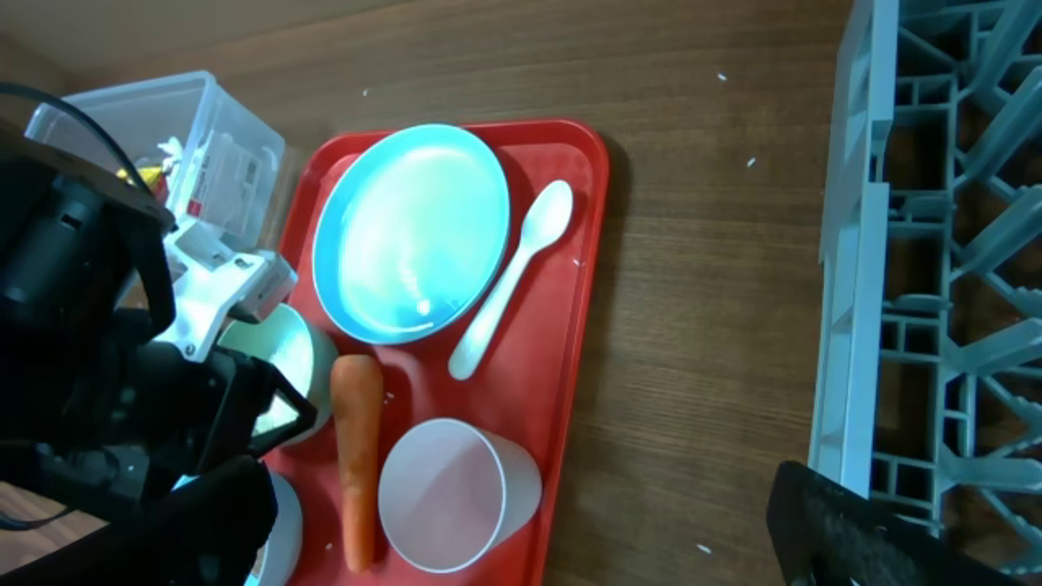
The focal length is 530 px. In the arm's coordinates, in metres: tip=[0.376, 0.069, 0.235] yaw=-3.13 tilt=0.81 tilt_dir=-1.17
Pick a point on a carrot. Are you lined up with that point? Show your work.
Carrot: at (355, 381)
Spot straight below the gripper: (672, 468)
Error right in the picture: about -0.212 m
Error up in the picture: about 0.056 m
Picture right, in the arm's axes = (cos(yaw), sin(yaw)) = (cos(-3.13), sin(-3.13)) = (-1.000, -0.012)
Picture up, in the arm's axes = (-sin(yaw), cos(yaw)) = (0.012, -1.000)
Move = error right * picture right + error up * picture up = -0.212 * (-1.000, -0.012) + 0.056 * (0.012, -1.000) = (0.213, -0.053) m
New position = tip + move = (0.376, 0.069) + (0.213, -0.053) = (0.589, 0.016) m
Distance to move = sqrt(0.213^2 + (-0.053)^2) = 0.219 m
Lined up (within 0.02 m)? 0.219 >= 0.02, so no
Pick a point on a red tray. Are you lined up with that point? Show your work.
Red tray: at (515, 396)
Spot straight below the gripper: (672, 468)
Error right in the picture: about -0.101 m
Error up in the picture: about 0.046 m
Picture right, in the arm's axes = (cos(yaw), sin(yaw)) = (cos(-3.13), sin(-3.13)) = (-1.000, -0.012)
Picture up, in the arm's axes = (-sin(yaw), cos(yaw)) = (0.012, -1.000)
Move = error right * picture right + error up * picture up = -0.101 * (-1.000, -0.012) + 0.046 * (0.012, -1.000) = (0.102, -0.045) m
New position = tip + move = (0.376, 0.069) + (0.102, -0.045) = (0.478, 0.024) m
Distance to move = sqrt(0.102^2 + (-0.045)^2) = 0.111 m
Lined up (within 0.02 m)? 0.111 >= 0.02, so no
